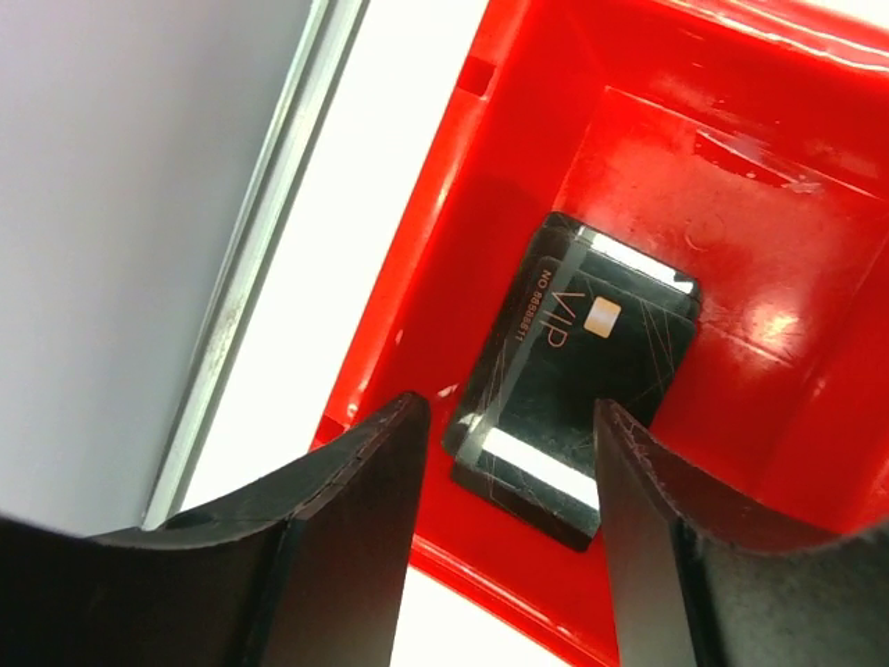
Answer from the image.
If the red tray at (871, 184) were pushed to the right in the image, would it end up nearer the photo's centre?
[A] yes
[B] no
Answer: B
If an object at the centre and the red tray at (871, 184) were listed from right to left, would the red tray at (871, 184) be listed before or after the centre object?
[A] before
[B] after
Answer: A
